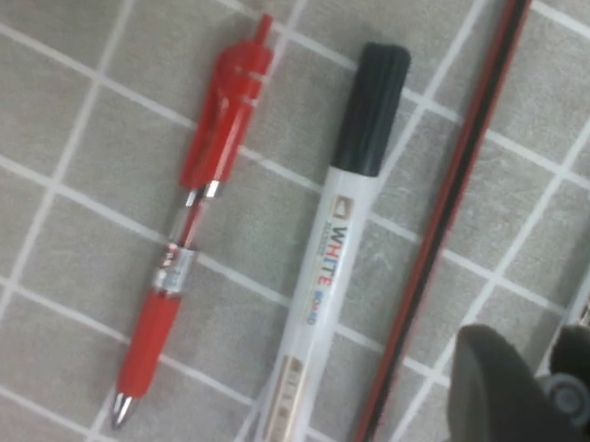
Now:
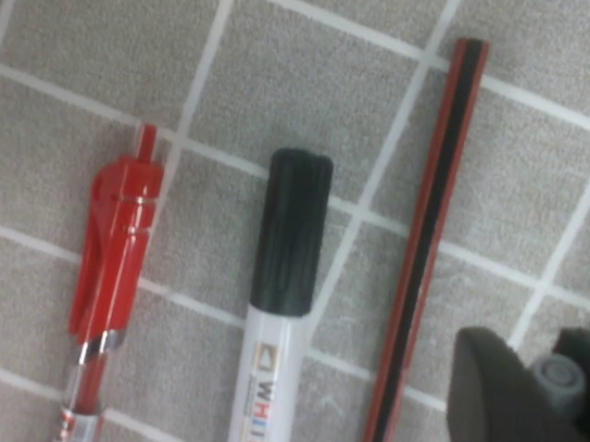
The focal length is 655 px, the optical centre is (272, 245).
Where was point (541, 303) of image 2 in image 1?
[560, 185]
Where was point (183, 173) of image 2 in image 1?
[286, 59]
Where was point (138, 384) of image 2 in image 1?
[227, 234]
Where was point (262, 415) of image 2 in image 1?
[333, 254]
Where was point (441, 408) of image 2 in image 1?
[471, 268]
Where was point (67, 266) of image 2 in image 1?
[182, 130]
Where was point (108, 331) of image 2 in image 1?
[212, 182]
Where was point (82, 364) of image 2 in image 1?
[189, 206]
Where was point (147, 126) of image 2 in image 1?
[265, 16]
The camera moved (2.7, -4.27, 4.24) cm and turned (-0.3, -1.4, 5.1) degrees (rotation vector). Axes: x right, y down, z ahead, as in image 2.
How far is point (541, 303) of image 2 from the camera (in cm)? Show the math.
In image 1: (560, 185)
Lens distortion: small
With the camera's turn undone = (560, 185) rotated by (0.3, 1.4, -5.1) degrees = (573, 154)
Shift in y = 154 - 303 = -149 px
Pixels from centre = 154 - 245 = -91 px
Depth = (focal length * move down - pixels from centre * move ahead) / shift = (655 * (-4.27) - (-91) * 4.24) / (-149) = (-2796.85 - (-385.84)) / (-149) = -2411.01 / (-149) = 16.2 cm
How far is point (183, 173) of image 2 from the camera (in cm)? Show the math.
In image 1: (286, 59)
Lens distortion: small
With the camera's turn undone = (286, 59) rotated by (0.3, 1.4, -5.1) degrees = (285, 54)
Shift in y = 54 - 173 = -119 px
Pixels from centre = 54 - 245 = -191 px
Depth = (focal length * move down - pixels from centre * move ahead) / shift = (655 * (-4.27) - (-191) * 4.24) / (-119) = (-2796.85 - (-809.84)) / (-119) = -1987.01 / (-119) = 16.7 cm
